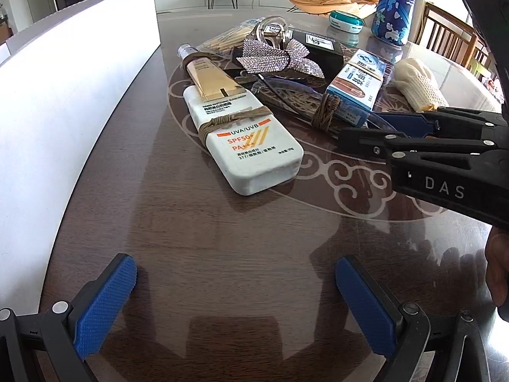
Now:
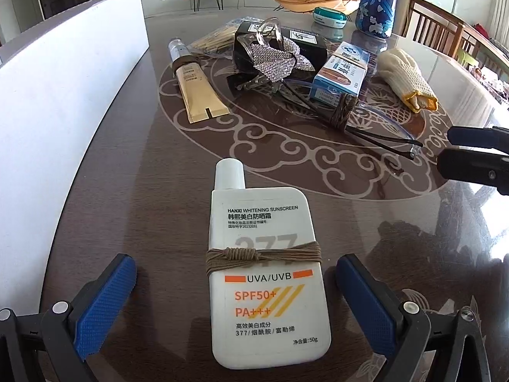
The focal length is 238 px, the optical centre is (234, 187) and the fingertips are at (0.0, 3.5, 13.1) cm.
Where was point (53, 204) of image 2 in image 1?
[55, 208]
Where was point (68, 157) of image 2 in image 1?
[71, 160]
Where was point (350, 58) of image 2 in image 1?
[365, 67]
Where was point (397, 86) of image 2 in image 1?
[413, 98]
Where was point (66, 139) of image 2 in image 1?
[69, 141]
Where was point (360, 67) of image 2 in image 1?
[375, 78]
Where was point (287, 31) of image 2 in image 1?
[303, 35]
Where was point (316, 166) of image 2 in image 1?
[328, 182]
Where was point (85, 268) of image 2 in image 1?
[85, 275]
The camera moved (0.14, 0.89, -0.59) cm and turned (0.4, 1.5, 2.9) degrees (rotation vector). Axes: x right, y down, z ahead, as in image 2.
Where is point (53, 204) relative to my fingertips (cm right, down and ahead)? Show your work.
Match in image 1: (55, 208)
Lens distortion: too large to triangulate
Estimated depth ≈ 12.3 cm
Right of the camera ≈ -11.9 cm
Down from the camera ≈ 1.1 cm
Offset = (right, down, depth) - fingertips = (-11.9, 1.1, 12.3) - (0.0, 3.5, 13.1) = (-11.9, -2.4, -0.8) cm
Between the fingers? no
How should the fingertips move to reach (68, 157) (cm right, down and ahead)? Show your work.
Match in image 1: (71, 160)
Lens distortion: too large to triangulate
Estimated depth ≈ 14.1 cm
Right of the camera ≈ -12.0 cm
Down from the camera ≈ -2.2 cm
Offset = (right, down, depth) - fingertips = (-12.0, -2.2, 14.1) - (0.0, 3.5, 13.1) = (-12.0, -5.7, 1.0) cm
Between the fingers? no
